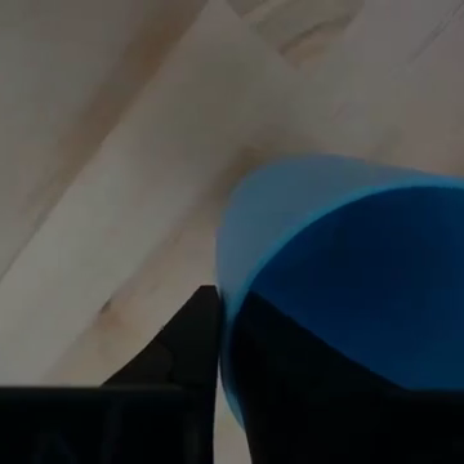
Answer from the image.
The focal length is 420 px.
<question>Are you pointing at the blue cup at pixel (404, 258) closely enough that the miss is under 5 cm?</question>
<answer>no</answer>
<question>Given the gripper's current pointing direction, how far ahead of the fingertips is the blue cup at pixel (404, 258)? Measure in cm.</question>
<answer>3.4</answer>
